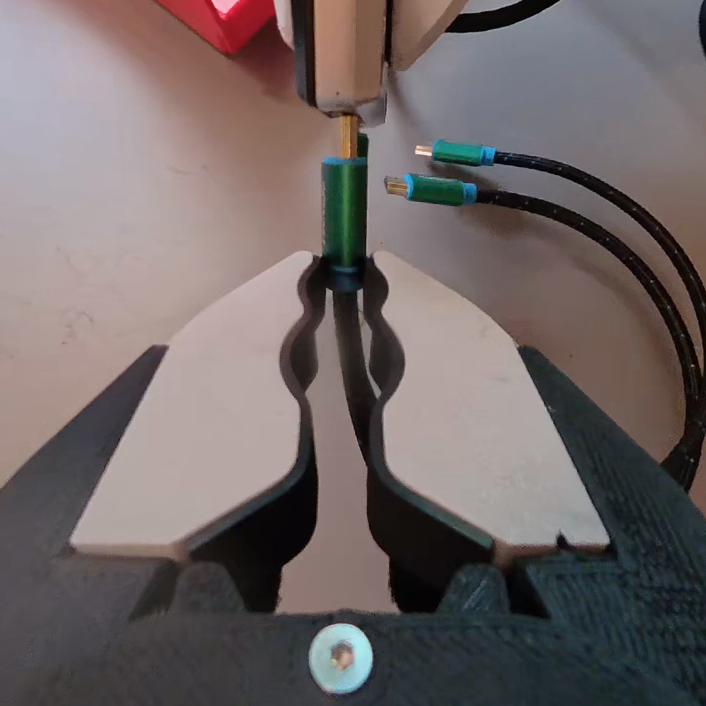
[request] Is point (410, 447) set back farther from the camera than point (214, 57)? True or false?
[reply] false
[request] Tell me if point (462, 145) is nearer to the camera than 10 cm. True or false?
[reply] false
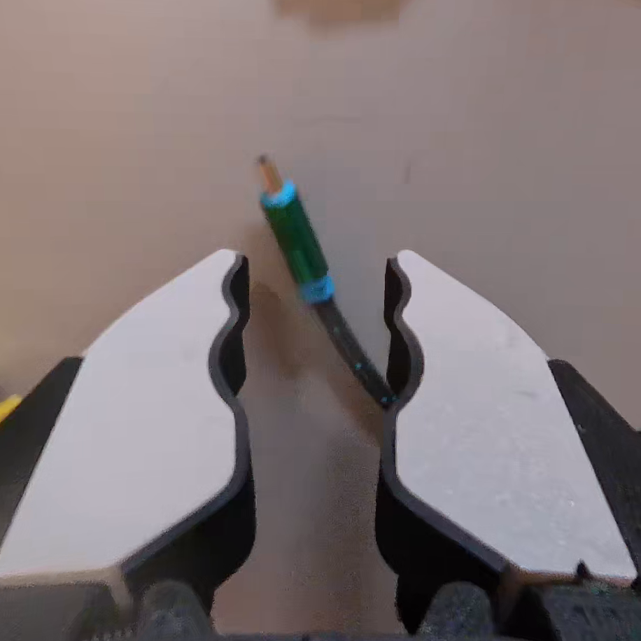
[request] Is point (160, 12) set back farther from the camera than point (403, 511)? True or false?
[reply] true
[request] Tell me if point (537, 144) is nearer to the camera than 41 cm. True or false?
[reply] true
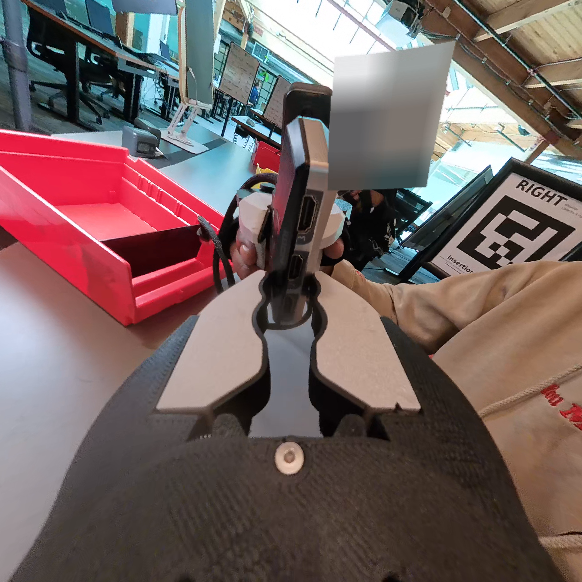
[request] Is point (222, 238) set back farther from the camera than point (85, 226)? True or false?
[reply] false
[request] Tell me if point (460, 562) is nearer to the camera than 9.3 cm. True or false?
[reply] true
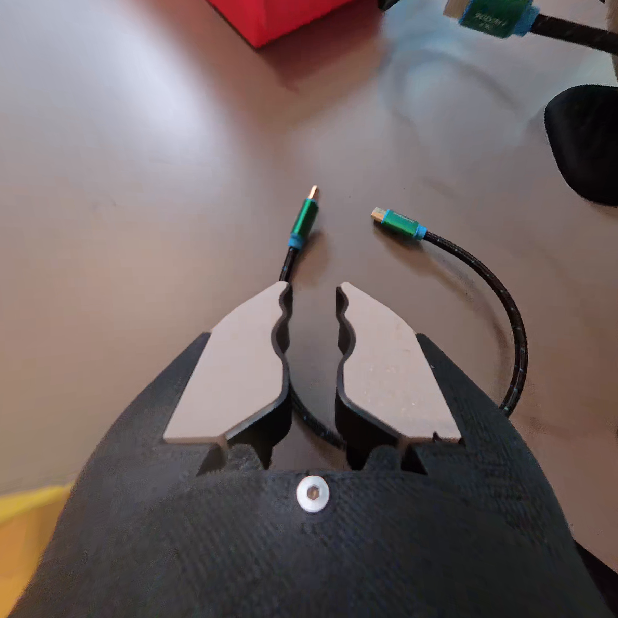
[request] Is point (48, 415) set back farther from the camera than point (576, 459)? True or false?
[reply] false
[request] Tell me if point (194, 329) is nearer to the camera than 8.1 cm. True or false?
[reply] false
